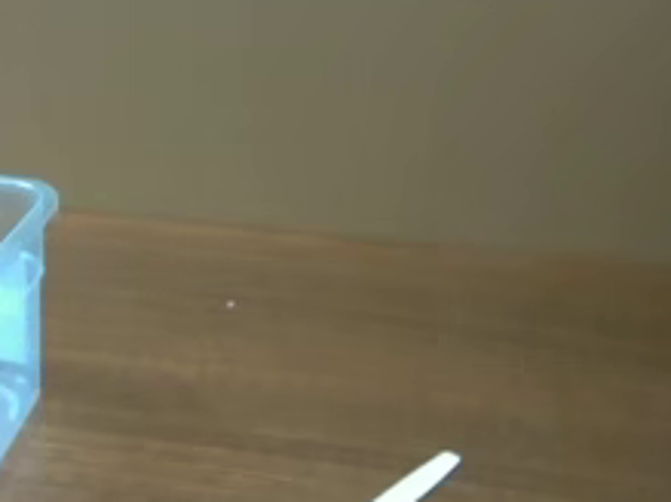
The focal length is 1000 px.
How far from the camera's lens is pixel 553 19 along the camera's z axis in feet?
1.906

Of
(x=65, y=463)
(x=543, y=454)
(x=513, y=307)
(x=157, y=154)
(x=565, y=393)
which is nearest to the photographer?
(x=65, y=463)

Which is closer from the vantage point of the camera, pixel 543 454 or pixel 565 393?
pixel 543 454

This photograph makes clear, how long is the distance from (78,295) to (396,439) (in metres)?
0.200

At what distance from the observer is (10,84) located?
60.3cm

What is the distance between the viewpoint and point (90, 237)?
0.603 meters

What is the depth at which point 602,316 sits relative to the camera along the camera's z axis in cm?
57.3

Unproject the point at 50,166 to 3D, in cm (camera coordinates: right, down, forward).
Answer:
(-18.4, -5.4, 62.7)

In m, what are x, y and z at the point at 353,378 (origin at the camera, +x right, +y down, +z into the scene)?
(0.008, 0.062, 0.489)

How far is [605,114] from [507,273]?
4.32 inches

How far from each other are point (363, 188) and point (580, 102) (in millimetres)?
138

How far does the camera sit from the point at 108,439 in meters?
0.422

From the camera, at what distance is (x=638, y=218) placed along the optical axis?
2.083 feet

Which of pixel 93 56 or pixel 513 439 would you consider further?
pixel 93 56

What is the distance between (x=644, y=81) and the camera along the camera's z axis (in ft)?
1.955

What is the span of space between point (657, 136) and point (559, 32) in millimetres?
89

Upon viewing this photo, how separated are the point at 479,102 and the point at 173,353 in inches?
9.61

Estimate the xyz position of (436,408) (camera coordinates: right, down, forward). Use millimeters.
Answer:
(46, 74, 471)

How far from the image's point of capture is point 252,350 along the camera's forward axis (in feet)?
1.643

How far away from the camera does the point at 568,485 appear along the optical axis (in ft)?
1.405

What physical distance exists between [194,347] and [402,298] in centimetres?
13.2

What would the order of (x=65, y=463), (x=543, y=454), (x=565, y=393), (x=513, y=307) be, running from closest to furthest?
(x=65, y=463)
(x=543, y=454)
(x=565, y=393)
(x=513, y=307)
